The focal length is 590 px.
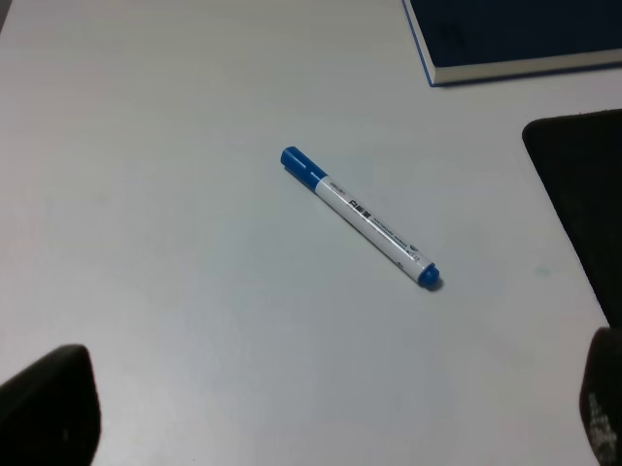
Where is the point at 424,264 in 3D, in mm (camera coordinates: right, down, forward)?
(67, 17, 364)

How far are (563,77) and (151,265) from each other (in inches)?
13.84

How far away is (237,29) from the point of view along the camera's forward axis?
49.6cm

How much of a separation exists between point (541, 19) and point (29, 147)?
16.28 inches

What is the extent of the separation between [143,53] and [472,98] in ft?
0.867

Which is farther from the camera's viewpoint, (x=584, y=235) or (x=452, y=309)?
(x=584, y=235)

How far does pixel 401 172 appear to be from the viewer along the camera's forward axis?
1.382ft

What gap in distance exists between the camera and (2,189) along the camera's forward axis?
0.405 m

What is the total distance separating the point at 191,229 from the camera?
1.286ft

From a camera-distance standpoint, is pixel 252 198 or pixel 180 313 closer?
pixel 180 313

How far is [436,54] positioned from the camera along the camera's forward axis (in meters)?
0.465

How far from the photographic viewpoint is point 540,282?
0.377 m

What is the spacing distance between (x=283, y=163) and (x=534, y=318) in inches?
7.63

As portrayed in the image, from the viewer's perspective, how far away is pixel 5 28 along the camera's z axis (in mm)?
489

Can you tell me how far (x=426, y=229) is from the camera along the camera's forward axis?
0.396 metres

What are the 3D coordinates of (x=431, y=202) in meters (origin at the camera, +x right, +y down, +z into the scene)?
(0.079, -0.024, 0.408)

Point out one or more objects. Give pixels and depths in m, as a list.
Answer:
- dark teal notebook (515, 33): 0.483 m
- pen (360, 216): 0.383 m

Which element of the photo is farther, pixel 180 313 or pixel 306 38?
pixel 306 38
